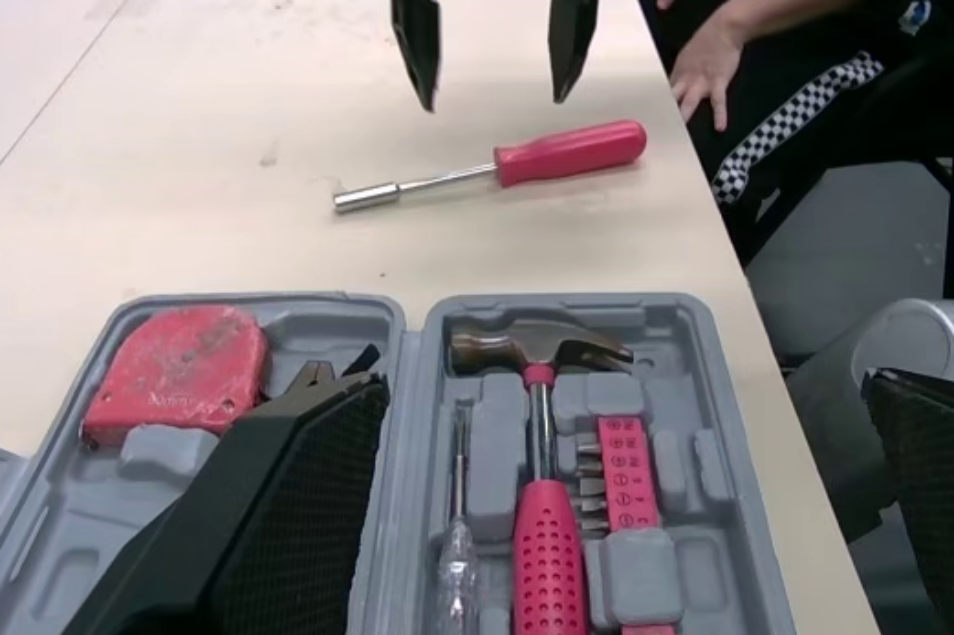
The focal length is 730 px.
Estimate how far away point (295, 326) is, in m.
0.30
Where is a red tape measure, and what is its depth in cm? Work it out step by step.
Pixel: (171, 370)
Edges: (103, 380), (266, 362)
Apparent size = √((266 − 103)² + (380 − 362)²) = 164 px
True size ≈ 5.8 cm
Distance = focal length × true size / apparent size = 730 × 5.8 / 164 = 25.8 cm
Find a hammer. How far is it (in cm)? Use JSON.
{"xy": [539, 498], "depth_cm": 23.9}
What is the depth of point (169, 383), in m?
0.27
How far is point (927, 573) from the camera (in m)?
0.09
